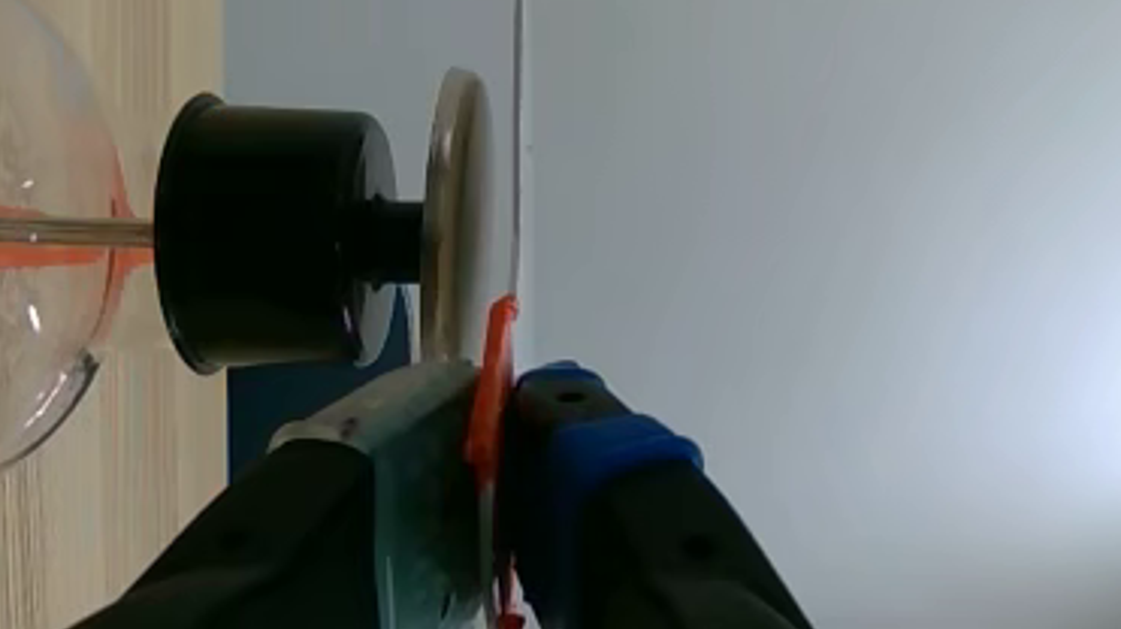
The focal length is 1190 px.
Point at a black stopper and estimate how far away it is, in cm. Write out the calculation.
Position in the image: (282, 234)
Opposite edges: (155, 232), (418, 232)
Size in pixels = 418 - 155 = 263 px
True size ≈ 3.4 cm
Distance = focal length · true size / size in pixels = 1190 · 3.4 / 263 = 15.4 cm
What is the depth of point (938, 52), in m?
1.305
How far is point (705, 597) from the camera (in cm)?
8.2
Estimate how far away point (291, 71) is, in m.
1.321
